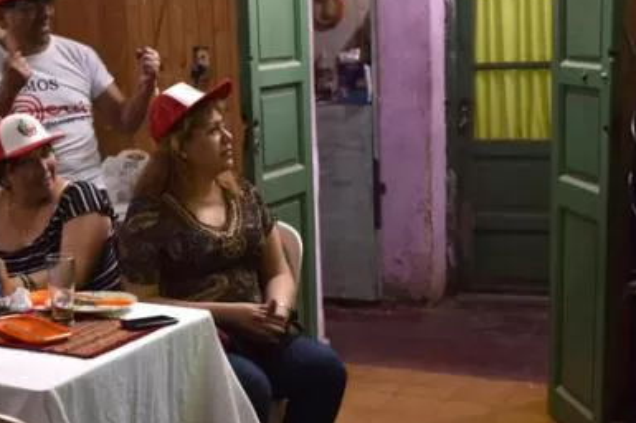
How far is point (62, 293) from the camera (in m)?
2.717
